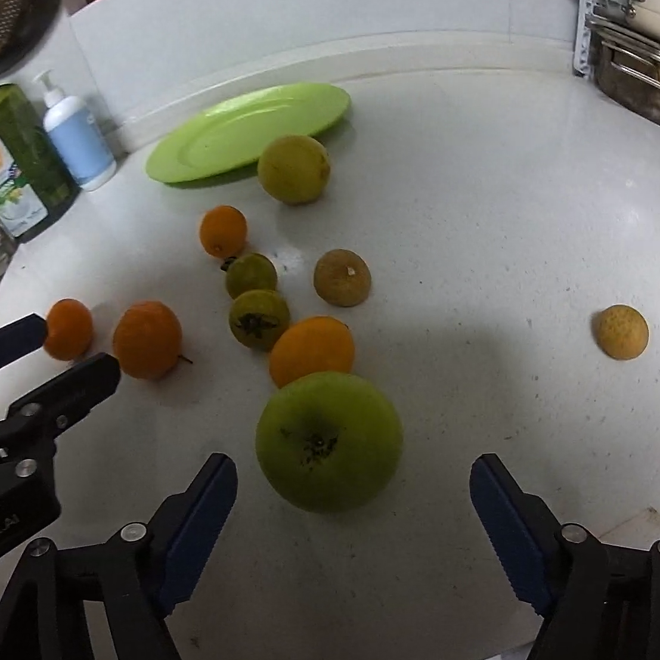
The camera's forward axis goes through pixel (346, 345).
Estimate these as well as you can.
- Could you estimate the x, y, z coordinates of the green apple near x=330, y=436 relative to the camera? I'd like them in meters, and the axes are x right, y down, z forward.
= (-0.007, 0.024, 0.108)
